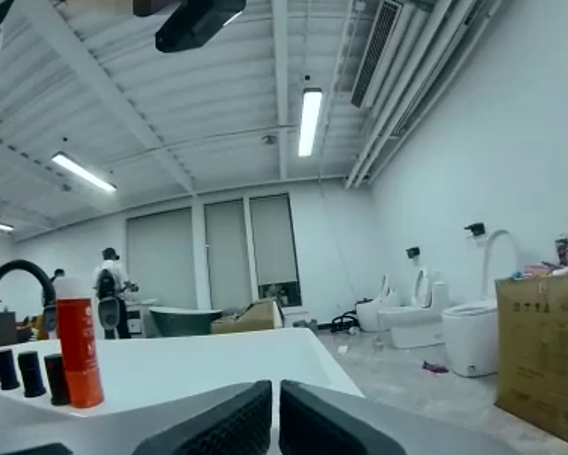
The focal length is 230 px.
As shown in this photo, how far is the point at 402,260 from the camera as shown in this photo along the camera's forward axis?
321.0 cm

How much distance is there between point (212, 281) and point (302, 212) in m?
2.120

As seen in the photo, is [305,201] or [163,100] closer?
[163,100]

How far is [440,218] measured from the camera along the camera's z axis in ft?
7.660

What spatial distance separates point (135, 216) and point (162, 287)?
163.0 centimetres

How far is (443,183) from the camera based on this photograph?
224.5 cm

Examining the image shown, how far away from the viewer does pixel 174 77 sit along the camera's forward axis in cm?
203.3

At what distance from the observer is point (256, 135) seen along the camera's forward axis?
313.9 cm

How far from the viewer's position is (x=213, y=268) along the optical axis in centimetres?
406.8

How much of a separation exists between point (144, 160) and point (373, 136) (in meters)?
3.279

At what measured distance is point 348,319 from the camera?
11.361ft

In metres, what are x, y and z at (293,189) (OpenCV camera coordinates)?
(0.187, -0.725, 4.396)

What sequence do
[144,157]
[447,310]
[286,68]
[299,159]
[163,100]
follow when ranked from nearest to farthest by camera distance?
[447,310] → [286,68] → [163,100] → [144,157] → [299,159]

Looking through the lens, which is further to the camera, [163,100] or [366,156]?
[366,156]

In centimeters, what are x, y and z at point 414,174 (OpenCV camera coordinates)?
(169.2, -72.9, 279.0)

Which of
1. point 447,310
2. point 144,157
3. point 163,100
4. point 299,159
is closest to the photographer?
point 447,310

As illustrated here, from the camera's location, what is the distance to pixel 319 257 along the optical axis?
158.26 inches

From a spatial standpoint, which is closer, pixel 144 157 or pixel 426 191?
pixel 426 191

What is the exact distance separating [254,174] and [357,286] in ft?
8.915

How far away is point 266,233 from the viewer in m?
4.231

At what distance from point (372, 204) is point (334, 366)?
419.8cm

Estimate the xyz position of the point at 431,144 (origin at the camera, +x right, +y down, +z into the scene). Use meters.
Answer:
(1.675, -0.999, 2.374)

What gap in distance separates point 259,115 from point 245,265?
248.1 centimetres
